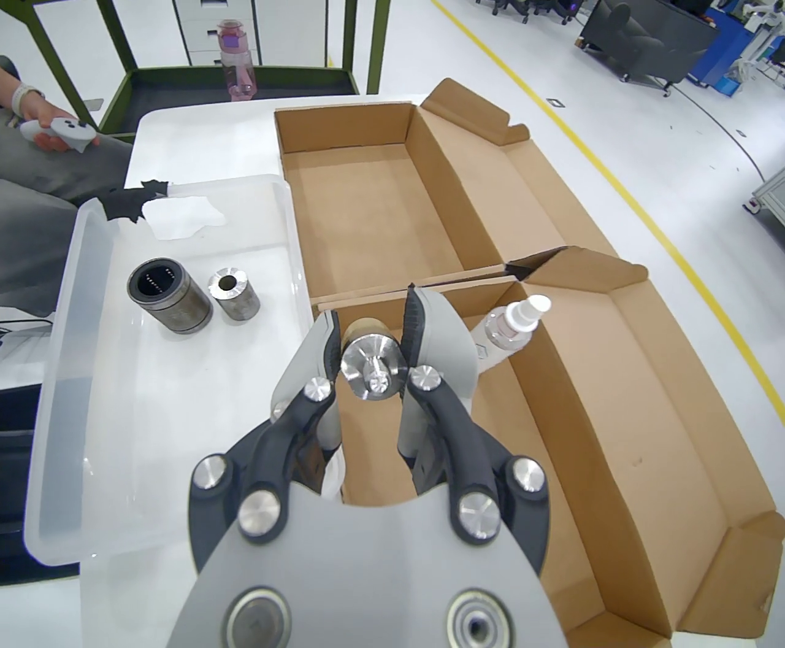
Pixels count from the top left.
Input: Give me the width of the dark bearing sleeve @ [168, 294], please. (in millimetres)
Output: 49 millimetres.
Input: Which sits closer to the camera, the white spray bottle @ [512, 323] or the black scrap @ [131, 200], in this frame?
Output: The white spray bottle.
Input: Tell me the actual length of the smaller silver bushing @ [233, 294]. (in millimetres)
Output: 59 millimetres.
